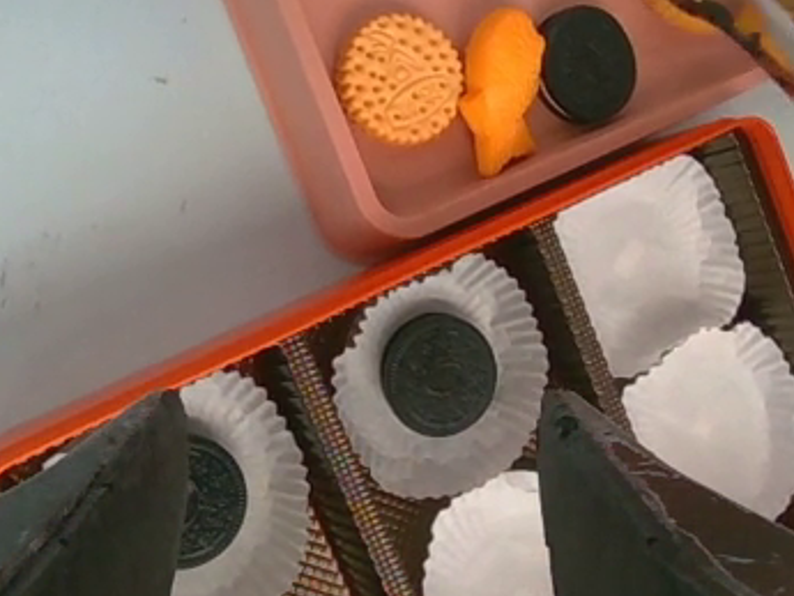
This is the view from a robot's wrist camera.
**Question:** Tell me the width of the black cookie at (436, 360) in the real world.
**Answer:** 47 millimeters

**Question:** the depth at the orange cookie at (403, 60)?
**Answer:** 360 millimeters

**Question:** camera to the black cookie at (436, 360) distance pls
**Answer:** 377 millimeters

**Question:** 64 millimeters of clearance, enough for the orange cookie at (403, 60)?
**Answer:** yes

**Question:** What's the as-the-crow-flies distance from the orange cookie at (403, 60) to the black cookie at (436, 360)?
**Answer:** 112 millimeters

